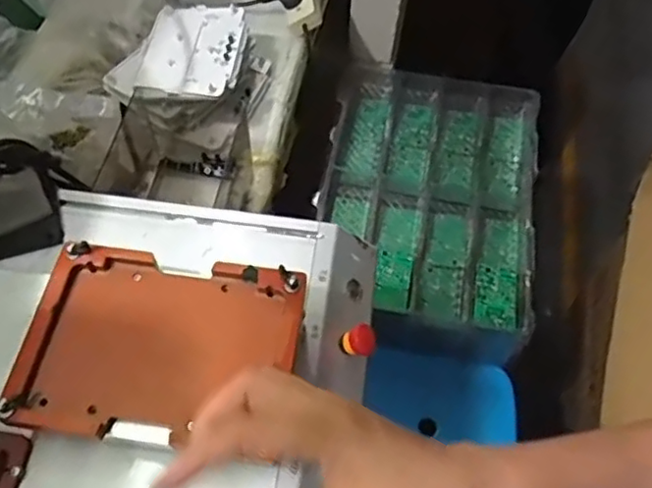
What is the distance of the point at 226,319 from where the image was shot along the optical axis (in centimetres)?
54.6

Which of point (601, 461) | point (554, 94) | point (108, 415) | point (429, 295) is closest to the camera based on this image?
point (601, 461)

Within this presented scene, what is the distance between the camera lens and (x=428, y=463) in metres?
0.304

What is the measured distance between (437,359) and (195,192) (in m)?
0.465

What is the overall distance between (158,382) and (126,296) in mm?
84

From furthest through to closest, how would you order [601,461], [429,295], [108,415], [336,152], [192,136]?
[336,152] > [429,295] > [192,136] > [108,415] > [601,461]

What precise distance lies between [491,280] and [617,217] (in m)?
0.999

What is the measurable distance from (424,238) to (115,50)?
557 millimetres

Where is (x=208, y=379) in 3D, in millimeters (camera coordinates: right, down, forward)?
(-96, 111, 524)

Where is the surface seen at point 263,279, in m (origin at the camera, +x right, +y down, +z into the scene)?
(-0.055, 0.031, 0.556)

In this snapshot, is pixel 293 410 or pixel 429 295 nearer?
pixel 293 410

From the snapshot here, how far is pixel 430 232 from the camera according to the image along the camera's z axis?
104.4cm

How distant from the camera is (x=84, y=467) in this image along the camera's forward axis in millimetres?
527

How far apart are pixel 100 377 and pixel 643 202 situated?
82.5cm

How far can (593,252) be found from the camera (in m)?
1.775

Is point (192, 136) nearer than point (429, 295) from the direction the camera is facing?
Yes

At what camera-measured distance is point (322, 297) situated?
2.003 ft

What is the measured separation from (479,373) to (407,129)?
1.451 feet

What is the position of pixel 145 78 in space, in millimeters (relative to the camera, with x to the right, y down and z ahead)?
(-239, -220, 836)

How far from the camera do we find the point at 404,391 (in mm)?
1014

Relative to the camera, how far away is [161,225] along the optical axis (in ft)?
2.150

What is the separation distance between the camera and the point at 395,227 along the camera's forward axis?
41.28 inches

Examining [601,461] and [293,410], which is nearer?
[293,410]
